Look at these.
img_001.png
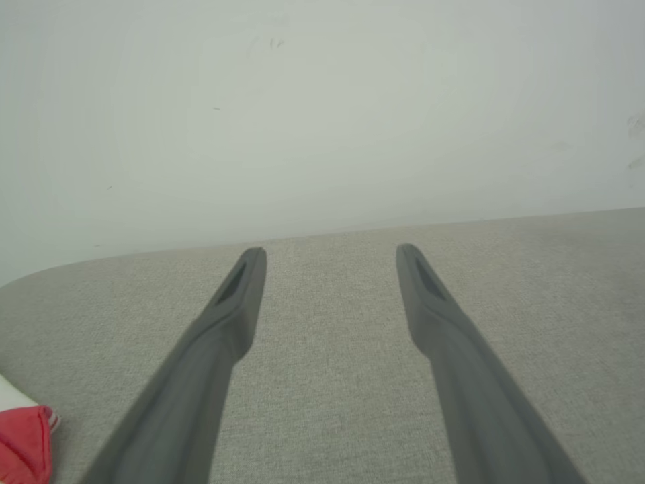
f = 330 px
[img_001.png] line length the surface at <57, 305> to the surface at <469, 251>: 18 inches
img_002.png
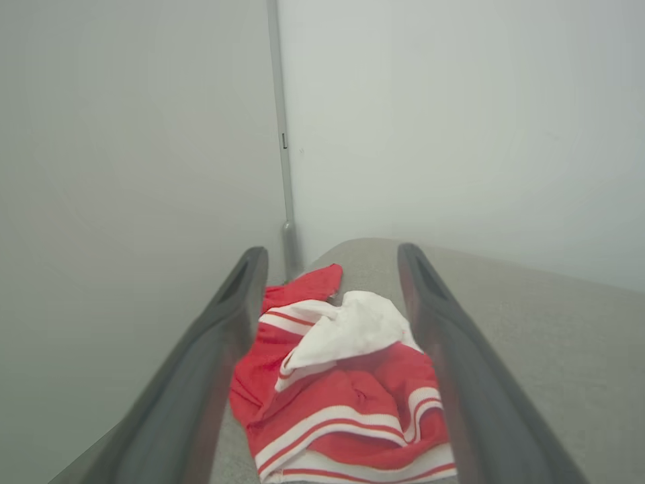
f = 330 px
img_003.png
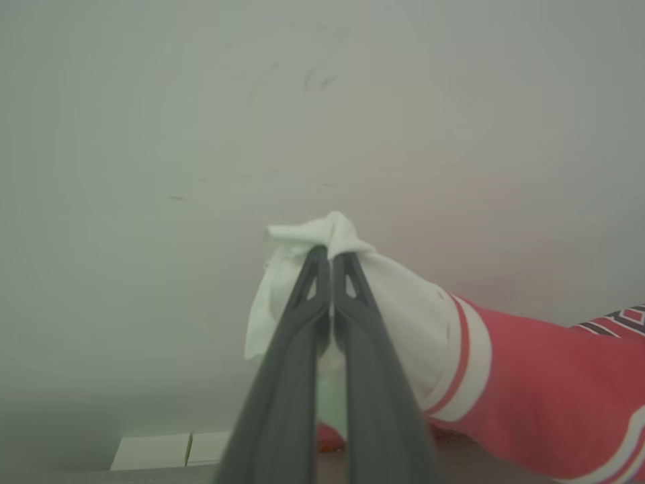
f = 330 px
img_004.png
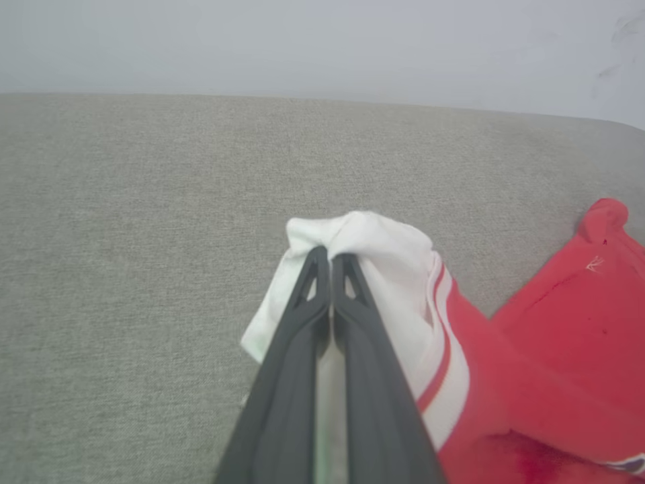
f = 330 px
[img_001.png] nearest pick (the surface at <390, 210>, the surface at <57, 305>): the surface at <57, 305>
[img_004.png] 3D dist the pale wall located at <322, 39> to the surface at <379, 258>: 20 inches
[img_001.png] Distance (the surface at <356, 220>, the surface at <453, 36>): 14 inches
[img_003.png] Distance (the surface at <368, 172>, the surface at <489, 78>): 5 inches
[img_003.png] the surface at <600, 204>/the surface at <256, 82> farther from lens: the surface at <600, 204>
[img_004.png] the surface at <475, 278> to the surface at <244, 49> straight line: 18 inches
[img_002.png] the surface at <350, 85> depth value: 26 inches
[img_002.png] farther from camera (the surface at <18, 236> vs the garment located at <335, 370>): the surface at <18, 236>
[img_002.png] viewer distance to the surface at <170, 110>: 22 inches
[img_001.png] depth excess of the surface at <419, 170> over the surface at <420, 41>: 4 inches
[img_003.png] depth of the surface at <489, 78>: 9 inches
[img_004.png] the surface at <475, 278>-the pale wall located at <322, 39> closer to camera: the surface at <475, 278>
